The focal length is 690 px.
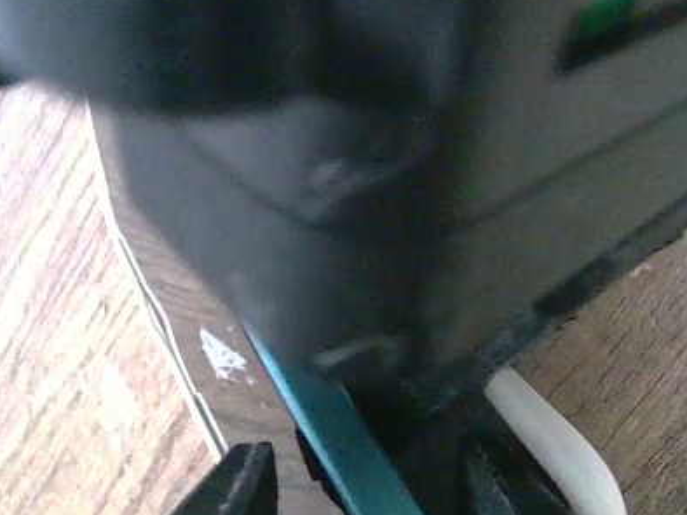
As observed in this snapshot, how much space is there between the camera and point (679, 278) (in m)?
0.113

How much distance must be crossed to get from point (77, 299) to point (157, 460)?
0.063 metres

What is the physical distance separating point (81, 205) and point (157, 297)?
54mm

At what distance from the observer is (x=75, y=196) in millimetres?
226

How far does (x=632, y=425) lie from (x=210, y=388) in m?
0.098

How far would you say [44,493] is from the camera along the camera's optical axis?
8.08 inches

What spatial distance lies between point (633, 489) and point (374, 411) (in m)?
0.053

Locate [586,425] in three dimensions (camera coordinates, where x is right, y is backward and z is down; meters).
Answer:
(0.042, -0.118, 0.029)

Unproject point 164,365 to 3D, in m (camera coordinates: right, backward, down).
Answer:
(-0.048, -0.185, 0.029)

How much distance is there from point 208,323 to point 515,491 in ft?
0.380

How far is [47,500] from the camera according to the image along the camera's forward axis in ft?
0.668

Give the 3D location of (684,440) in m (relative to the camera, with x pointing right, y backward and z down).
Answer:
(0.055, -0.109, 0.029)

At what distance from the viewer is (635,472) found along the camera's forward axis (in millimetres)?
112

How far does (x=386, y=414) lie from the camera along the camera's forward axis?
8.8cm

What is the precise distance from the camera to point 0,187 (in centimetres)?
25.8

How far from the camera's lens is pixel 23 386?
8.76 inches

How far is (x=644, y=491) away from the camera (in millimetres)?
111
